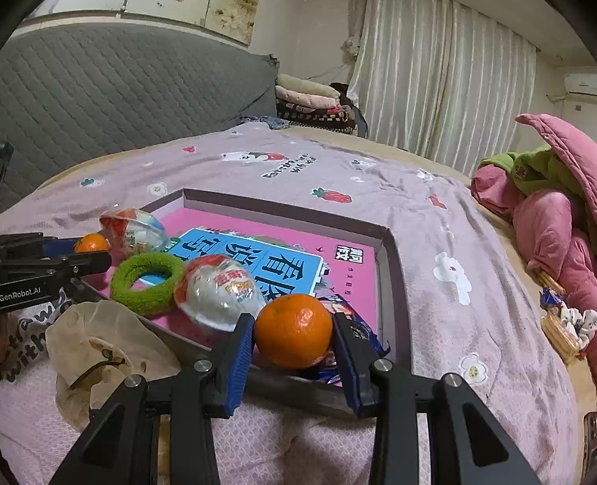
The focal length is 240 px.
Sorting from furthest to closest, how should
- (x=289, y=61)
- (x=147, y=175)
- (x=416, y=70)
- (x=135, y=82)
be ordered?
(x=289, y=61) → (x=416, y=70) → (x=135, y=82) → (x=147, y=175)

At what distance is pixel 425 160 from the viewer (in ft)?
4.15

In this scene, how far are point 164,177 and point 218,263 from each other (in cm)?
36.4

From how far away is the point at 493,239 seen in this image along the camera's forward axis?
1.240 feet

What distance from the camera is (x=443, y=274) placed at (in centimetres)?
26.4

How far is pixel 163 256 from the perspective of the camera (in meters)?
0.19

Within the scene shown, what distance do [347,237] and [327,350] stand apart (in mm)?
210

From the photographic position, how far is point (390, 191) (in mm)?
529

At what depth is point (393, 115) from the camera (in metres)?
2.26

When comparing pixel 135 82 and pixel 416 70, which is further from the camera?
pixel 416 70

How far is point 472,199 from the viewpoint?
0.68 meters

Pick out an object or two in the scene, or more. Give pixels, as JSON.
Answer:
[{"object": "blue snack packet", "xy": [355, 328]}]

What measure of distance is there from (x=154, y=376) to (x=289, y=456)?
0.08 m

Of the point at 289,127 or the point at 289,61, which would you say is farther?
the point at 289,61

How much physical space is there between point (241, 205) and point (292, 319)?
0.818 feet

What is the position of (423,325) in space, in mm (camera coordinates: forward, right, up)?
(183, 111, -72)

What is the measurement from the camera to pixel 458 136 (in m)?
2.04

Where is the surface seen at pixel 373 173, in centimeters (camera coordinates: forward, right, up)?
(62.6, 20.6, 19.3)
